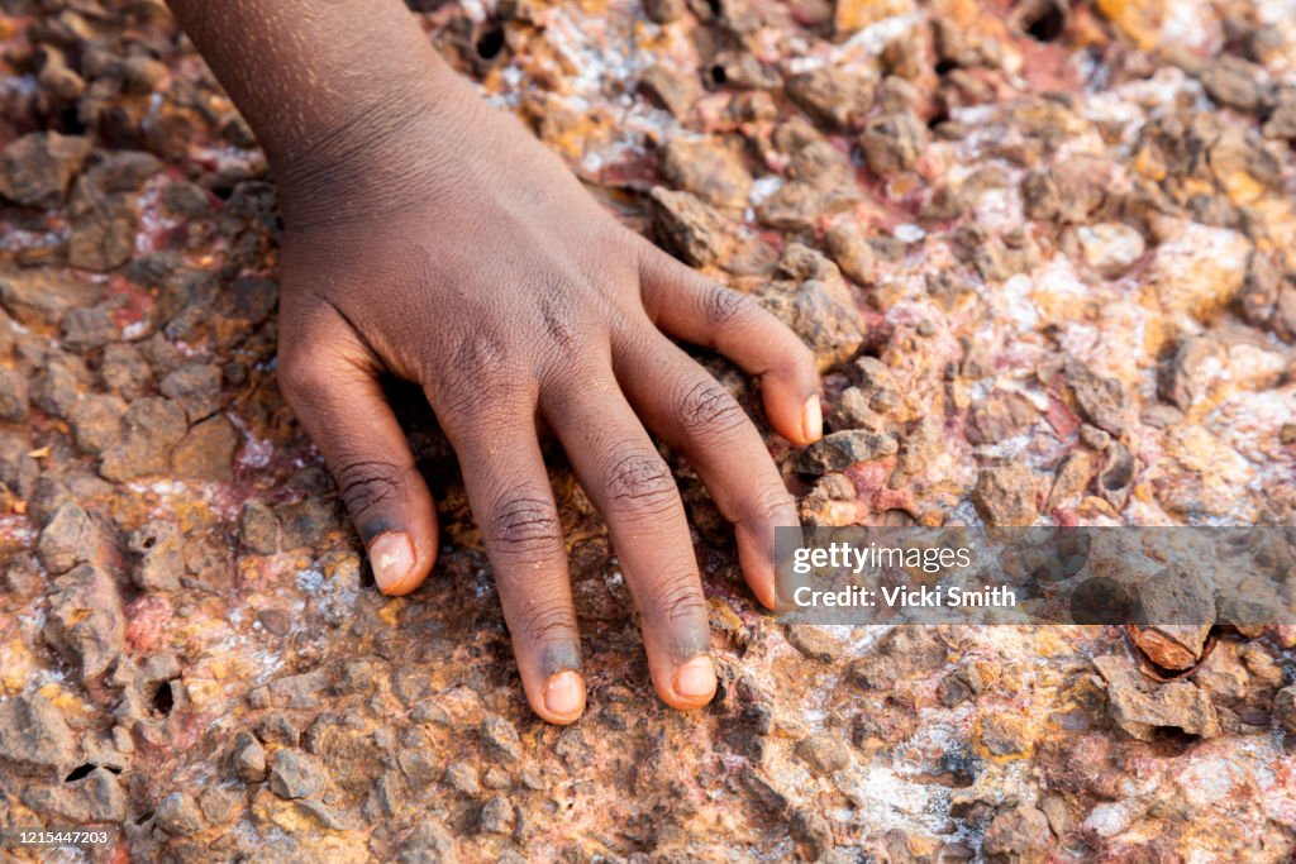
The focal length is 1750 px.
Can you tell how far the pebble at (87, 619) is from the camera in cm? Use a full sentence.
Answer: Seen from the camera, the pebble at (87, 619) lies at a depth of 44.3cm.
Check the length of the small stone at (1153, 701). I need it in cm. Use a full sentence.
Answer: The longest visible dimension of the small stone at (1153, 701) is 3.5cm.
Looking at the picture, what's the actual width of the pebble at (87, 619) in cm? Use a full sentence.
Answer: The estimated width of the pebble at (87, 619) is 2.0cm.
